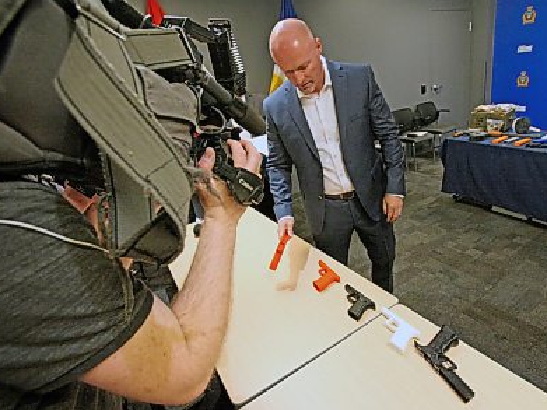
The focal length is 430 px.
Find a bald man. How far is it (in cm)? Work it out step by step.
Position in the image: (333, 151)
Edges: (291, 20), (381, 286)
Apparent size = sqrt((381 - 291)**2 + (286 - 20)**2) = 281 px
Physical size ~ 132.1 cm
Depth = focal length * physical size / apparent size = 430 * 132.1 / 281 = 202.1 cm
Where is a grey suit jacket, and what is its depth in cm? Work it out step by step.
Position in the image: (353, 139)
Edges: (272, 192), (386, 104)
Apparent size = sqrt((386 - 272)**2 + (192 - 104)**2) = 144 px
Physical size ~ 68.1 cm
Depth = focal length * physical size / apparent size = 430 * 68.1 / 144 = 203.4 cm
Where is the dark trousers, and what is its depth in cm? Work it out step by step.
Position in the image: (367, 234)
Edges: (325, 207), (392, 283)
Apparent size = sqrt((392 - 325)**2 + (283 - 207)**2) = 101 px
Physical size ~ 51.0 cm
Depth = focal length * physical size / apparent size = 430 * 51.0 / 101 = 217.1 cm
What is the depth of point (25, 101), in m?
0.594
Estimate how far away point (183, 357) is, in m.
0.769
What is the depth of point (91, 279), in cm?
64.9
